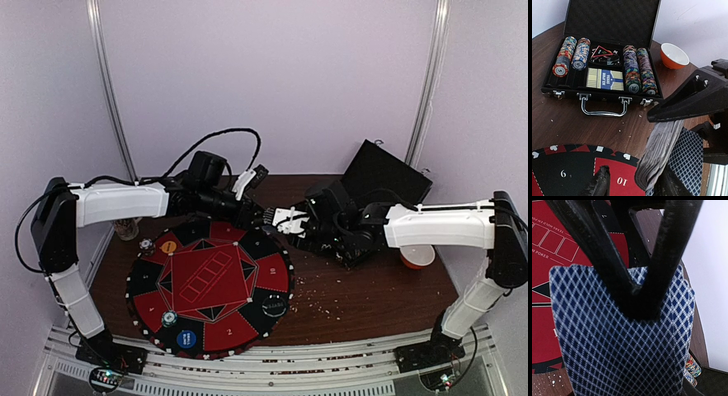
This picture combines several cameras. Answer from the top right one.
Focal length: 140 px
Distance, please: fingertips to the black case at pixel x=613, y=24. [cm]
43.0 centimetres

